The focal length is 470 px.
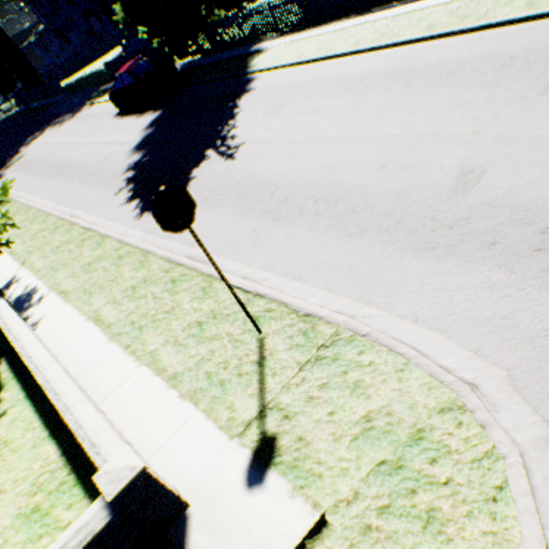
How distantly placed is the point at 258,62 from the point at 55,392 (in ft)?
54.6

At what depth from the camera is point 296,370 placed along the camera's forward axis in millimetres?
5668

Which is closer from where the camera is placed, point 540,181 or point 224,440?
point 224,440

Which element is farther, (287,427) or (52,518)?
(52,518)

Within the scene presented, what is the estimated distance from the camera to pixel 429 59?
12004 millimetres

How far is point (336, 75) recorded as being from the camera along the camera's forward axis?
47.1ft

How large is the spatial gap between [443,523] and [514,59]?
9.46 meters

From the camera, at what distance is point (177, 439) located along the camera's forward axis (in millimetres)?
5668

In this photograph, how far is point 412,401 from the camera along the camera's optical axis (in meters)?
4.57

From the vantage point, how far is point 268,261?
26.9 feet

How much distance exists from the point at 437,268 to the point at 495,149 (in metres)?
2.78

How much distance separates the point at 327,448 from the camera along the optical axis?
15.0ft

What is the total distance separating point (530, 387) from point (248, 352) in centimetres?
350

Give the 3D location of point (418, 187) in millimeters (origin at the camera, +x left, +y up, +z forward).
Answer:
(-2338, 1335, 7816)

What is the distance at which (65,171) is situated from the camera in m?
21.6

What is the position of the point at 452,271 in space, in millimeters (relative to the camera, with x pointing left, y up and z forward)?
(-2259, -1, 5948)

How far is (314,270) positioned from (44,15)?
76483 mm

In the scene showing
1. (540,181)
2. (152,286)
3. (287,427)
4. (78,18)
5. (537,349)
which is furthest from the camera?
(78,18)

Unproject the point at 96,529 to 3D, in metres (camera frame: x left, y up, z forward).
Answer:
(1.69, -2.43, 4.22)

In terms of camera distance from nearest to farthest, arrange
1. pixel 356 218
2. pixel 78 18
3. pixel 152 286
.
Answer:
pixel 356 218 < pixel 152 286 < pixel 78 18

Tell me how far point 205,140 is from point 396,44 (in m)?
6.07

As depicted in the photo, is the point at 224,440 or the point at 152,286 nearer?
the point at 224,440

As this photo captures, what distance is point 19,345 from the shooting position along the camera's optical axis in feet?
26.5
